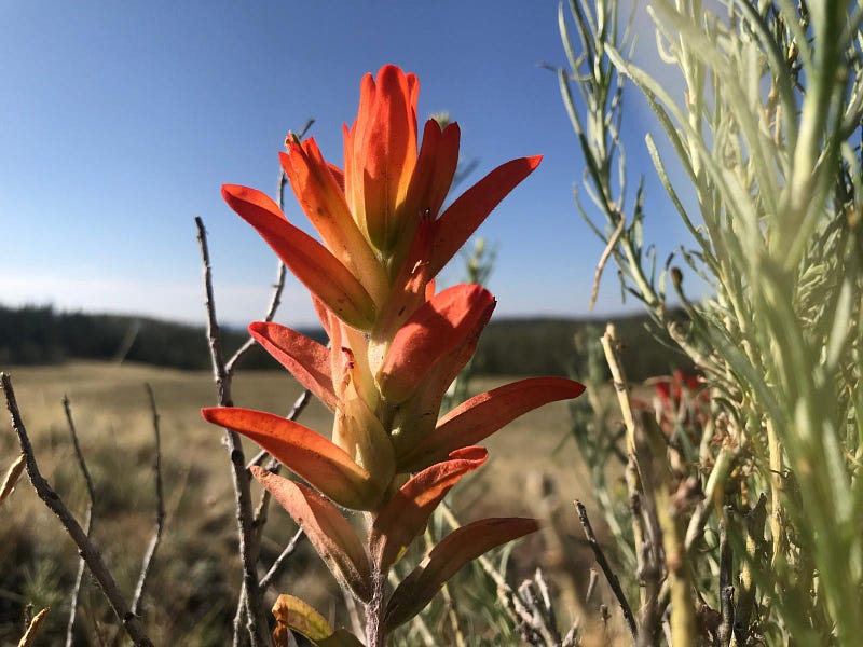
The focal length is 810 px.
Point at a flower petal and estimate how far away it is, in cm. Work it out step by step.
Position in the image: (485, 416)
Edge pixels: (399, 459), (576, 382)
Apparent span = √((576 − 399)² + (459 − 382)²) = 193 px
Real span ≈ 2.7 cm
Distance = focal length × real span ÷ apparent span = 810 × 2.7 ÷ 193 = 11.3 cm
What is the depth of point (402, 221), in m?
0.120
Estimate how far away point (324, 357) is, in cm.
12.1
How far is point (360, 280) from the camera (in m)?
0.120
